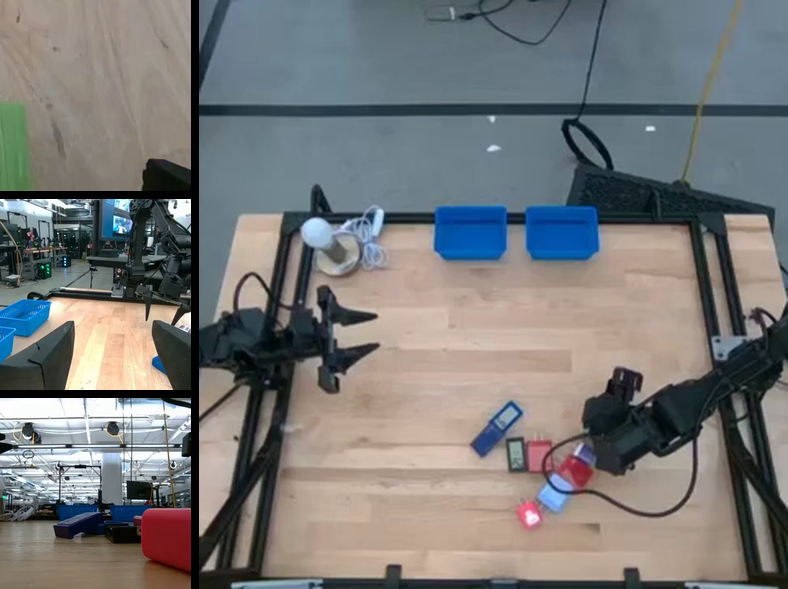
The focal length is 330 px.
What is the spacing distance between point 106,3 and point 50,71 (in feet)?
0.12

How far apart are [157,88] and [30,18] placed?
0.197 ft

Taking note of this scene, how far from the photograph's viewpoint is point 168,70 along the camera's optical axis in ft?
0.50

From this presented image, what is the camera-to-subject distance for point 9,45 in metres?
0.13

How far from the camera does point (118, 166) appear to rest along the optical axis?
0.450 feet

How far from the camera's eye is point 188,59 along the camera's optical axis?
157 millimetres

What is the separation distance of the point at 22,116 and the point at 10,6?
50 millimetres

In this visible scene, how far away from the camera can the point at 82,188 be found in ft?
0.43

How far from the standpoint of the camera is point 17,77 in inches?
4.94

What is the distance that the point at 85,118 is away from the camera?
0.441ft

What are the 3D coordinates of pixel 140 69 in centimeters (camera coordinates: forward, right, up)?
(14.7, 1.7, 1.1)

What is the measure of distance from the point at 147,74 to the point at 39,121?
1.98 inches

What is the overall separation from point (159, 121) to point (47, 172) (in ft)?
0.17

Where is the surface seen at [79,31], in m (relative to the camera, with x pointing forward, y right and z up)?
(0.138, -0.007, 0.026)

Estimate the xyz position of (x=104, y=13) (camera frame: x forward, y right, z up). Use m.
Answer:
(0.144, 0.003, 0.033)

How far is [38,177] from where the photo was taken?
4.89 inches

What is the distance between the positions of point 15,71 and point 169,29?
0.07 meters

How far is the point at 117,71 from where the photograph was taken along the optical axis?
5.62 inches
